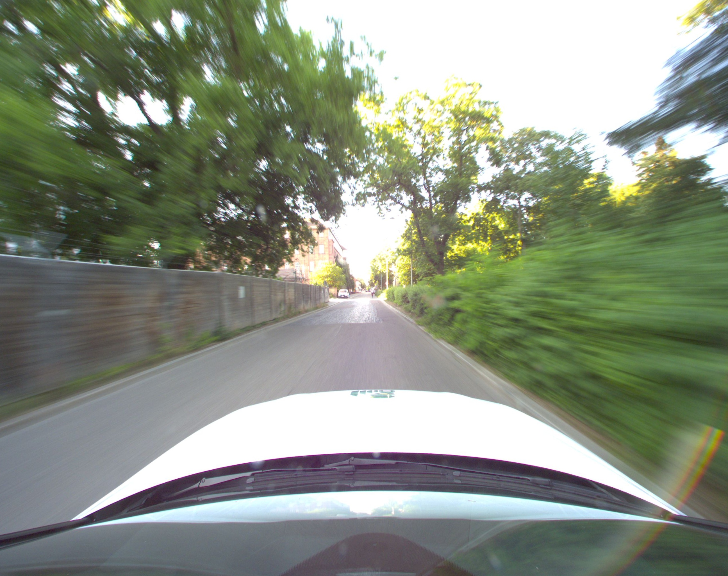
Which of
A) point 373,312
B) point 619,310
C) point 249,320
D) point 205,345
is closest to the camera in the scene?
point 619,310

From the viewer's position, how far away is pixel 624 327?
224cm

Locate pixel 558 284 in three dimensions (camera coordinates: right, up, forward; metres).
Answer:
(2.29, 0.02, 3.29)

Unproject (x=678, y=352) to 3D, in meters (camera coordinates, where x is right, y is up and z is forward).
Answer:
(2.16, -0.46, 1.90)

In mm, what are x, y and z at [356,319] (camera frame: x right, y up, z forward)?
(-728, -1863, 15564)

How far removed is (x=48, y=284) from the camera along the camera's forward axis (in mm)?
4277

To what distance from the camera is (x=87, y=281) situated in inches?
191

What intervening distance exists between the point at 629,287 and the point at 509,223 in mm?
30094

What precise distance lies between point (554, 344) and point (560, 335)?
0.12 metres

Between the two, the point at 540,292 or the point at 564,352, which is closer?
the point at 564,352

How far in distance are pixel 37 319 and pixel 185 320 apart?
10.8 feet

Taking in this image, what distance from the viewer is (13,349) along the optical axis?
388cm

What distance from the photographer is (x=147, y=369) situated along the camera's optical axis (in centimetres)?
585

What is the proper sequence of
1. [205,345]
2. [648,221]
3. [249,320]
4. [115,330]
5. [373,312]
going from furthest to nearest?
[373,312] → [249,320] → [205,345] → [115,330] → [648,221]

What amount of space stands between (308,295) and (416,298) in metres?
10.5

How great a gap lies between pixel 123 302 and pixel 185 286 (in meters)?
1.82

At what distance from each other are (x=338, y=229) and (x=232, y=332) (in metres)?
6.56

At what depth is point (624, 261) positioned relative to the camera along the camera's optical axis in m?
3.08

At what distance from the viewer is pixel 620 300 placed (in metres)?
2.62

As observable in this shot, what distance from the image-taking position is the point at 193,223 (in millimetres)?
7017

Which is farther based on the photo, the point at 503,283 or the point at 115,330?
the point at 115,330

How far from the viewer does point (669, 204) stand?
3844mm

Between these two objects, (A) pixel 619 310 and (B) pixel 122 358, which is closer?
(A) pixel 619 310
